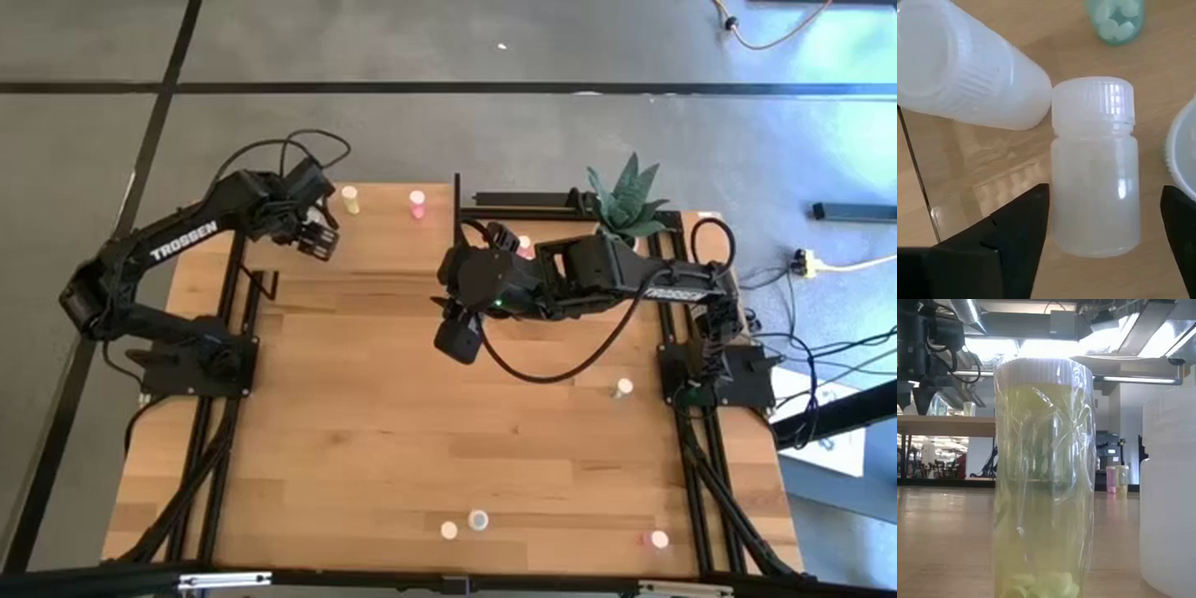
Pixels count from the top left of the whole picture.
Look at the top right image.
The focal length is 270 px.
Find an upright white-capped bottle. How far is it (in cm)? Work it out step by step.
Location: (1093, 166)
Edge pixels: (1093, 76), (1097, 256)
Size in pixels = √((1097 − 1093)² + (256 − 76)²) = 180 px
Physical size ≈ 5.9 cm
Distance = focal length × physical size ÷ size in pixels = 270 × 5.9 ÷ 180 = 8.8 cm
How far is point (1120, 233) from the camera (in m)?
0.089
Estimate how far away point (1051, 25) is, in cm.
12.4
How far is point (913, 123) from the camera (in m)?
0.145
